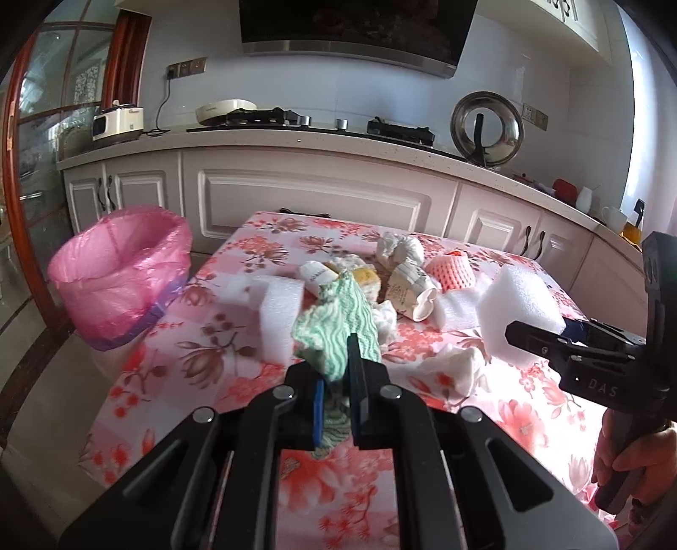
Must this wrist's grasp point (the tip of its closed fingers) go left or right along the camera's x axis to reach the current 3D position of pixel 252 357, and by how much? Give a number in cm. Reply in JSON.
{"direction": "left", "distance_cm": 8.8}

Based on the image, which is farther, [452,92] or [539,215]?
[452,92]

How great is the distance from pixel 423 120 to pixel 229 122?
79.7cm

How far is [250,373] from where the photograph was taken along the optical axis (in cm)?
23.5

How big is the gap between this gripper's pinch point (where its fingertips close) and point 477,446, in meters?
0.09

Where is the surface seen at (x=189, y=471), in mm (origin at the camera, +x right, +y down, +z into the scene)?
(-35, 45, 41)

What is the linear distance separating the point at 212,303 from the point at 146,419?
0.18m

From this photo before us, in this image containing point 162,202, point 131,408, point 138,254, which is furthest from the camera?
point 162,202

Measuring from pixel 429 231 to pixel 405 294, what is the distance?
0.38m

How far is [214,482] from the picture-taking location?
0.05 m

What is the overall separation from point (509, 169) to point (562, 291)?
803mm

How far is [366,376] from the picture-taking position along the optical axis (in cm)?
8.6

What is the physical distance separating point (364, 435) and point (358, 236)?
0.50 m

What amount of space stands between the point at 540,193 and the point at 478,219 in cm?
20.2

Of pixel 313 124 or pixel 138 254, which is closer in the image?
pixel 138 254

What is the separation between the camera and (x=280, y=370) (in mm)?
245

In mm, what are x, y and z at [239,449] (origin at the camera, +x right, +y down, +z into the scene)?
(-24, 41, 50)

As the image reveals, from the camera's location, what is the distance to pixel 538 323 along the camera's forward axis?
0.15m

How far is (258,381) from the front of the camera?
229 millimetres

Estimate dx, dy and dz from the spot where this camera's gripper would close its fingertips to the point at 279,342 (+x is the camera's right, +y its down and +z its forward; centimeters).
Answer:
(-5.4, 2.5, 10.3)

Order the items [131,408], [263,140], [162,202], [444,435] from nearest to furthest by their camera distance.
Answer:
1. [444,435]
2. [131,408]
3. [263,140]
4. [162,202]

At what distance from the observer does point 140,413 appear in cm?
16.5

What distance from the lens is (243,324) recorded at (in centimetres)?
29.0

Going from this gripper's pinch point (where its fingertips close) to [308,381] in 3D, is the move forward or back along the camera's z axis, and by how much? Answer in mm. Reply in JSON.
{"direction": "back", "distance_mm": 46}

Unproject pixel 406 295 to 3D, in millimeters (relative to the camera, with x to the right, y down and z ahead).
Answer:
(86, 22, 321)

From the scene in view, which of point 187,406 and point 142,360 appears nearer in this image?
point 187,406

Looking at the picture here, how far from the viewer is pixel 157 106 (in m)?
0.91
